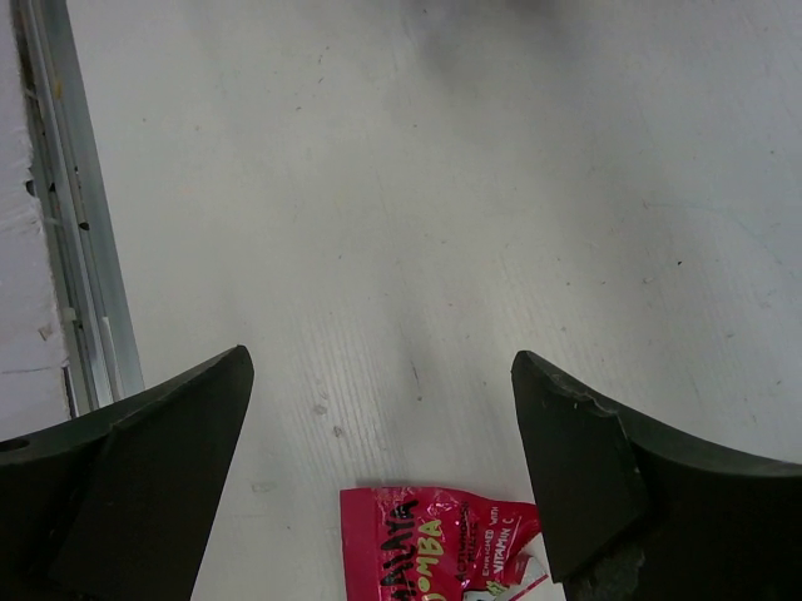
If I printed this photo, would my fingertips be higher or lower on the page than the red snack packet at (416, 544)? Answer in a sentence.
The fingertips are higher in the photo.
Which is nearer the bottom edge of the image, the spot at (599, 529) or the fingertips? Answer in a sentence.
The spot at (599, 529) is nearer the bottom of the image than the fingertips.
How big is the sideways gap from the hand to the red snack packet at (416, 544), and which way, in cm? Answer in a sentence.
Centering the tool tip on the red snack packet at (416, 544) calls for a sideways translation of 1.4 centimeters right.
